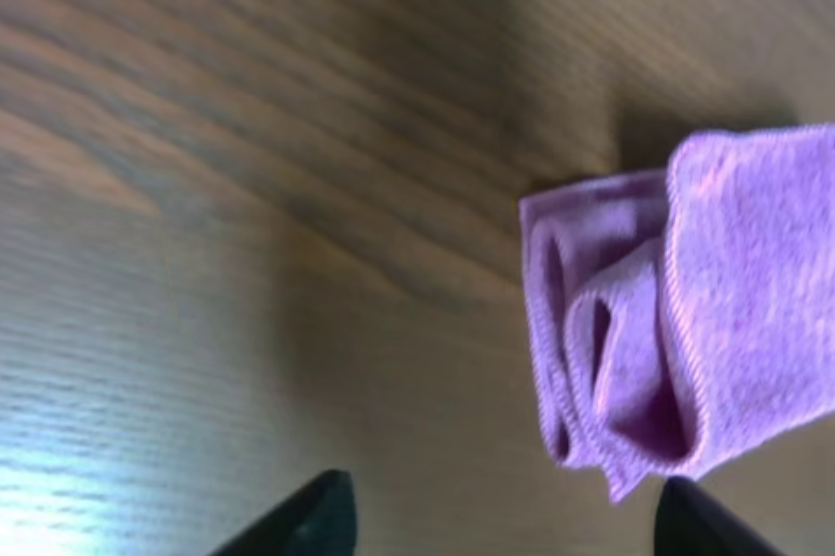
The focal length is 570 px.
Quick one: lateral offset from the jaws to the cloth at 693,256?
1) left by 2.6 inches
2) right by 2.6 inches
2
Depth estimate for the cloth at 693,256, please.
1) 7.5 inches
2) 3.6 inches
1
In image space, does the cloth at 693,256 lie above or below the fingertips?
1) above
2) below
1
